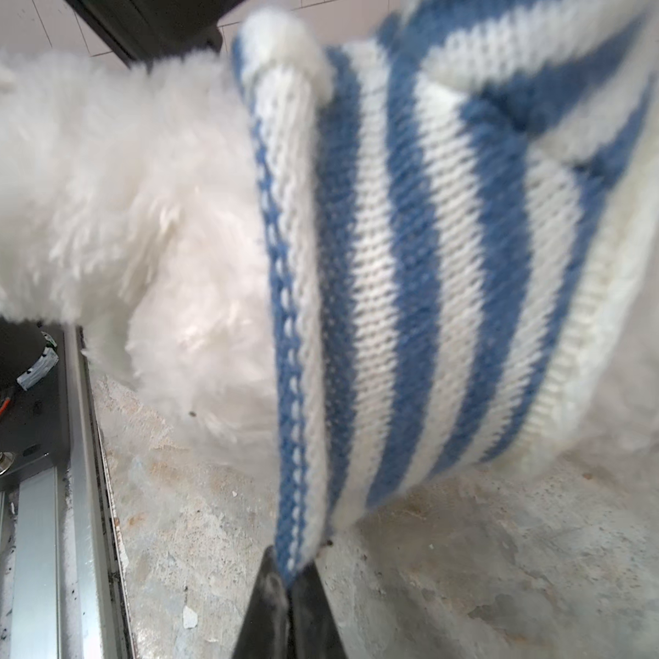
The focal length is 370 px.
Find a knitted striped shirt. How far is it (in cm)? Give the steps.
Location: (447, 138)
Opposite edges: (271, 296), (643, 264)
Apparent size = sqrt((643 - 271)^2 + (296 - 264)^2) = 373 px
True size: about 5.1 cm
Distance from the camera = focal length * true size / apparent size = 370 * 5.1 / 373 = 5.1 cm
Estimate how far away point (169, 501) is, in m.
0.20
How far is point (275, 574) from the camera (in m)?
0.08
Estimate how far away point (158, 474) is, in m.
0.22
